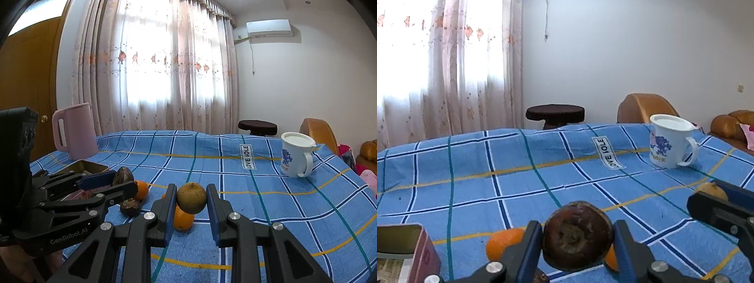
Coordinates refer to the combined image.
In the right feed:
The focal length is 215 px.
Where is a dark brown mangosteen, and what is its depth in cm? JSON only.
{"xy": [577, 236], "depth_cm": 10.8}
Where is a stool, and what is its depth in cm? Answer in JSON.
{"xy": [555, 114], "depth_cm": 197.6}
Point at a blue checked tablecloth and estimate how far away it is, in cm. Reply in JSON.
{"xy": [513, 178], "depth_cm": 35.9}
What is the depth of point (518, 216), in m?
0.267
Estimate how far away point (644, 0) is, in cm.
180.6
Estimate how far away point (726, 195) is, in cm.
12.6
